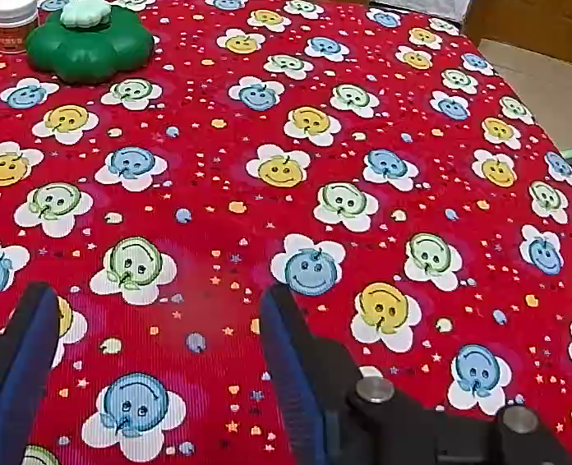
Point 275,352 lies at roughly 0.107m from the camera.
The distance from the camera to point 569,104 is 1.666m.
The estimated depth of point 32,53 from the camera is 0.312m.
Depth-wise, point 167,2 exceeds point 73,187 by 0.161m.
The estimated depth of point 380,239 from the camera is 0.275m.
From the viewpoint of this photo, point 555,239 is 0.306m away.
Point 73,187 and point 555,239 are 0.303m apart.
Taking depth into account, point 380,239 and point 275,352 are 0.177m apart.
